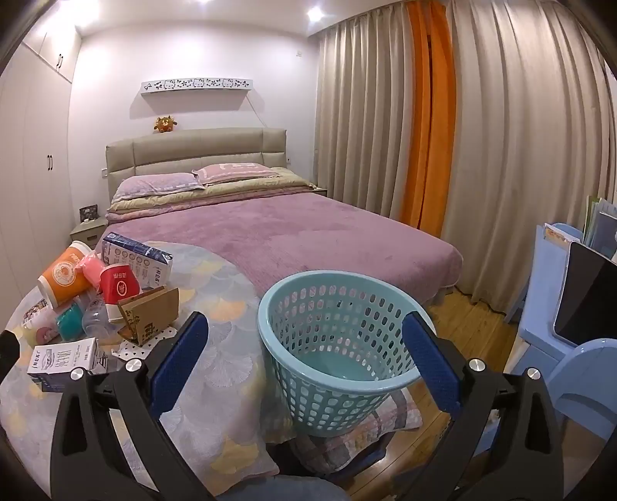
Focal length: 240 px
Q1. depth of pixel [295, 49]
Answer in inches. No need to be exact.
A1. 85 inches

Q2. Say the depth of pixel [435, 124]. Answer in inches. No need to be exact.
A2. 58 inches

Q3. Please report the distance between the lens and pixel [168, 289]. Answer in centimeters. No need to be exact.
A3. 28 centimeters

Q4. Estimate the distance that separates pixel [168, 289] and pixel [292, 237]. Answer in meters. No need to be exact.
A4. 0.84 meters

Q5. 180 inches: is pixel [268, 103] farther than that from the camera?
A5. no

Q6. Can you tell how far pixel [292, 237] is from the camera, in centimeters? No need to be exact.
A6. 110 centimeters

